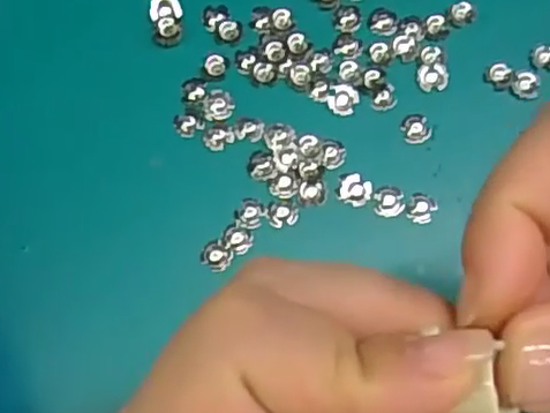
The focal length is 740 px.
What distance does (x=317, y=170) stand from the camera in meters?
0.259

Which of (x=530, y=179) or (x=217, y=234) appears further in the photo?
(x=217, y=234)

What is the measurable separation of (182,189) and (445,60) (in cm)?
10.6

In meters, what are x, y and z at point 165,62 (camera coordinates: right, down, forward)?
(-0.039, -0.052, 0.270)

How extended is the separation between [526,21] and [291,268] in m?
0.187

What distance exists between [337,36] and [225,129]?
5.4 cm

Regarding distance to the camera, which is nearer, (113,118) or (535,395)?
(535,395)

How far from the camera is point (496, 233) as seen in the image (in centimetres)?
12.7

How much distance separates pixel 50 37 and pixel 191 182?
2.99 inches

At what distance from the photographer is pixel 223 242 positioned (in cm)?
25.3

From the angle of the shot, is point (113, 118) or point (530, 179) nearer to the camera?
point (530, 179)

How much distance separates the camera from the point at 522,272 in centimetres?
12.6

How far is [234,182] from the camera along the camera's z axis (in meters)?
0.259

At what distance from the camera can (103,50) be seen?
0.271 m

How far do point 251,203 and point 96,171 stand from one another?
56 mm

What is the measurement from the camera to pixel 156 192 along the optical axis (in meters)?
0.258

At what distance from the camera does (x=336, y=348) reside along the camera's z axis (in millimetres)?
114

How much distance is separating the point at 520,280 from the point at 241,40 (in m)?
0.173

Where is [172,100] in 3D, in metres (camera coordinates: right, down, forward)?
(-0.037, -0.038, 0.267)

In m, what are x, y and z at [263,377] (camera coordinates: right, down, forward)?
(-0.002, 0.026, 0.110)

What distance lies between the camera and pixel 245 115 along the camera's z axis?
0.870 ft
